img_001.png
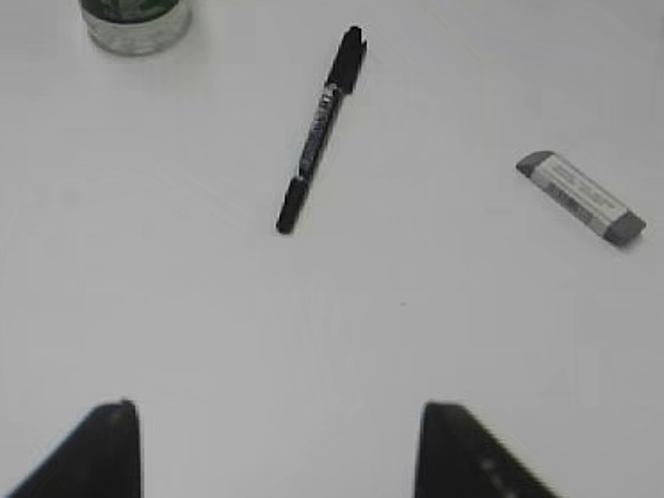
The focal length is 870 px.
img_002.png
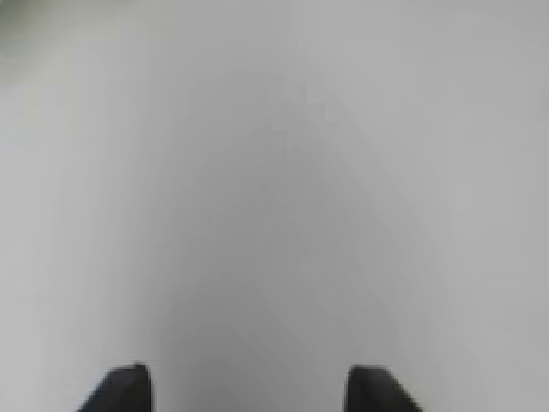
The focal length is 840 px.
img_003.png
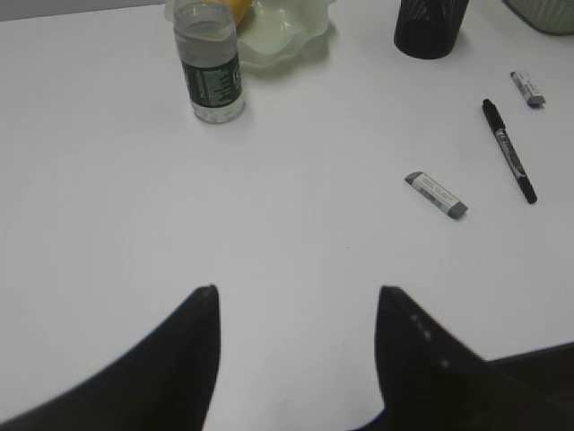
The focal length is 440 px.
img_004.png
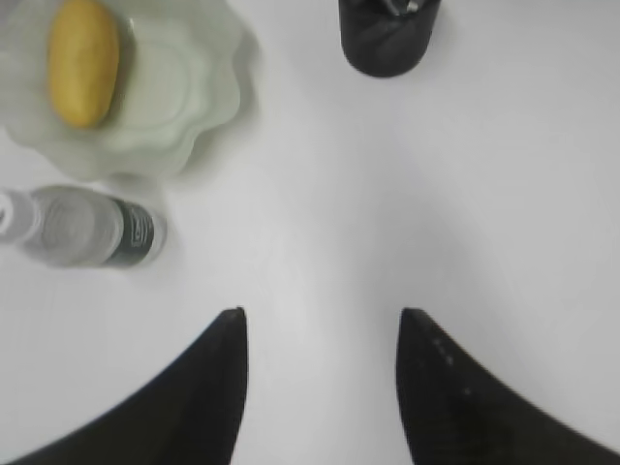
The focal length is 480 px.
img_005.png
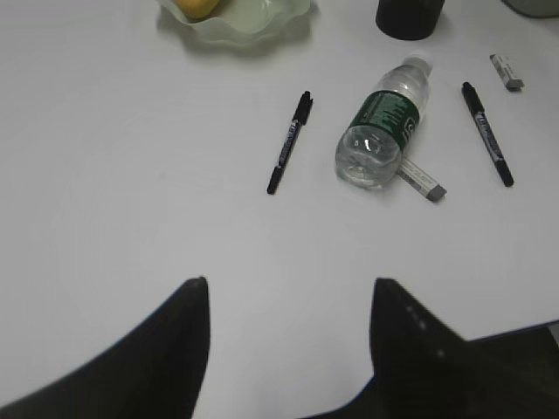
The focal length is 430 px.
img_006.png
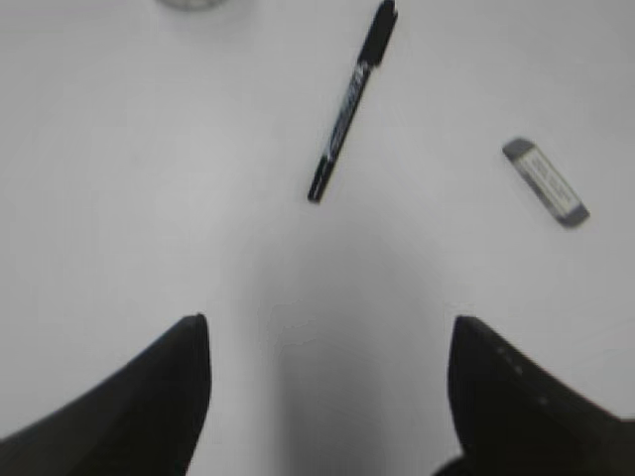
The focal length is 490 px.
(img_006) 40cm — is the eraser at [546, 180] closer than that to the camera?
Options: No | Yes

Yes

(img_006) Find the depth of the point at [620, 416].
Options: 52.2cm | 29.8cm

29.8cm

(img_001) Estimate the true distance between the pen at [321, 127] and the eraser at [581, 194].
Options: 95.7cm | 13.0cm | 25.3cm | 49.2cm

13.0cm

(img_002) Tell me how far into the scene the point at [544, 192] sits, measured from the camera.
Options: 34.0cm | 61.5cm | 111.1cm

34.0cm

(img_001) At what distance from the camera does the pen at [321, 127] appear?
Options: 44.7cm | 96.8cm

44.7cm

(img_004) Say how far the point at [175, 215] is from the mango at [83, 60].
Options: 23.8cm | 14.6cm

14.6cm

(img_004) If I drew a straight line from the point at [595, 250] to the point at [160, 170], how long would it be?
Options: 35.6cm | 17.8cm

35.6cm

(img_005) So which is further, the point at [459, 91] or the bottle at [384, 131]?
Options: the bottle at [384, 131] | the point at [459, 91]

the point at [459, 91]

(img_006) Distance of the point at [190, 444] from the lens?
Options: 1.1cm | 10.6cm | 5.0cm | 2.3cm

10.6cm

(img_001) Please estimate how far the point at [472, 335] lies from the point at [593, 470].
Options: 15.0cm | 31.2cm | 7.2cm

7.2cm

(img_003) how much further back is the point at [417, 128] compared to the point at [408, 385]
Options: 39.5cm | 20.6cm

39.5cm

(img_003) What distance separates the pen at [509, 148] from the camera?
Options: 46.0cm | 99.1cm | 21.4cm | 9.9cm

46.0cm

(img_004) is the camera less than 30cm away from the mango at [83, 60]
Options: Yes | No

No

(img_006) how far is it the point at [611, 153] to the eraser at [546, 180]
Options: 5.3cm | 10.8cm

5.3cm

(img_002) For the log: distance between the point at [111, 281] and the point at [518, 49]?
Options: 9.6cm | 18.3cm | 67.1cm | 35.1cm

18.3cm

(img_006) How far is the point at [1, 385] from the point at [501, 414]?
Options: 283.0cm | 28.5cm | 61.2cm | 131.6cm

28.5cm

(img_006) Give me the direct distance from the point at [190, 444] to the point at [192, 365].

1.7cm

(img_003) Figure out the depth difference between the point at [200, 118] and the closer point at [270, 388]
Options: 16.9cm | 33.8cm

16.9cm

